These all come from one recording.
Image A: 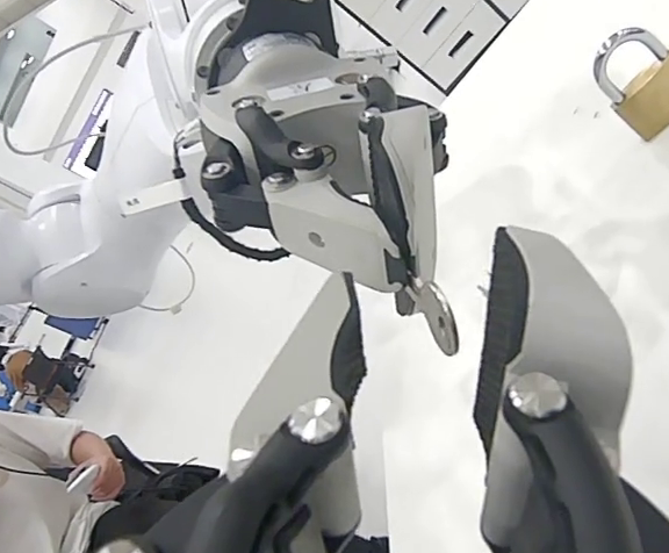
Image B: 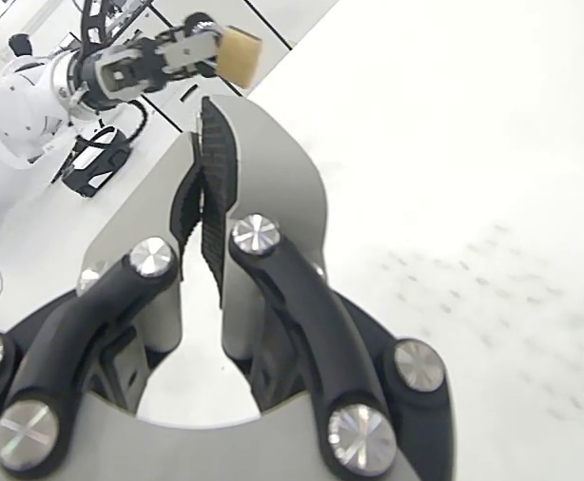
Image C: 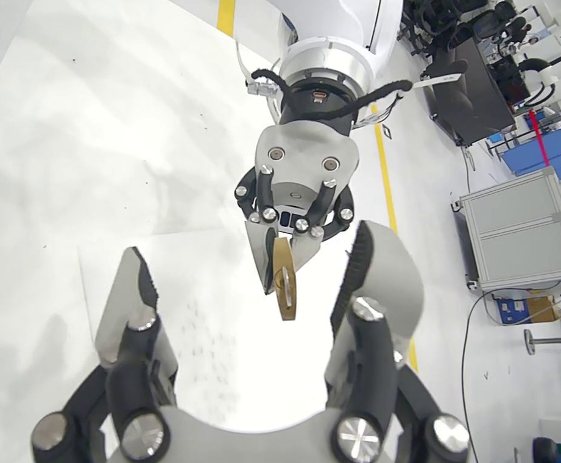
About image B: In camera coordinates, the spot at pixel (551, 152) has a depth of 30.2 cm.
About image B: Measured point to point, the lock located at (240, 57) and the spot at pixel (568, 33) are 23.5 cm apart.
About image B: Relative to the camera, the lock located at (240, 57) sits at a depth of 34.9 cm.
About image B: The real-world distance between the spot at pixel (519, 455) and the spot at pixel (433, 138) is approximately 22.7 cm.
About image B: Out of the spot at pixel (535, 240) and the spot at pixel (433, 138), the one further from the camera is the spot at pixel (433, 138).
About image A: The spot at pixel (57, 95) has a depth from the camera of 597.1 cm.
